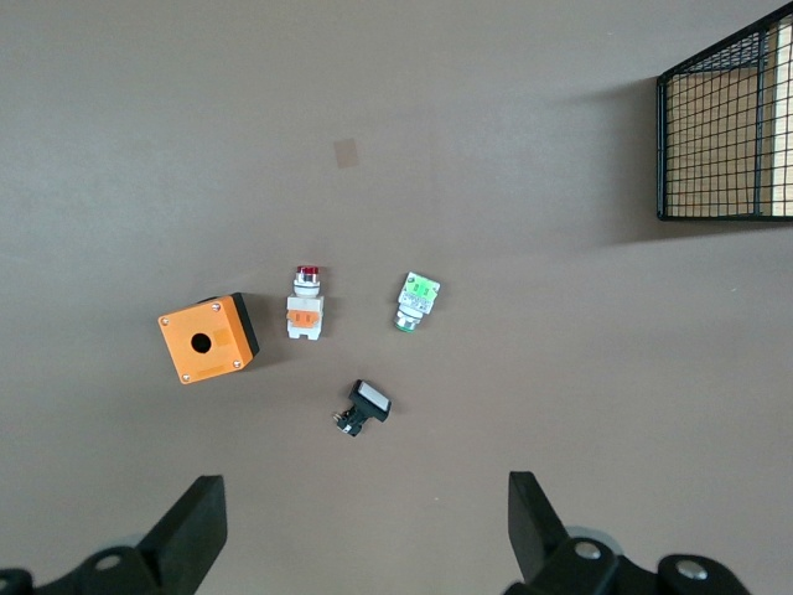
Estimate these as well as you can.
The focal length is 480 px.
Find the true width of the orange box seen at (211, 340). 8.6 centimeters.
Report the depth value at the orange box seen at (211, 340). 50.2 centimeters.
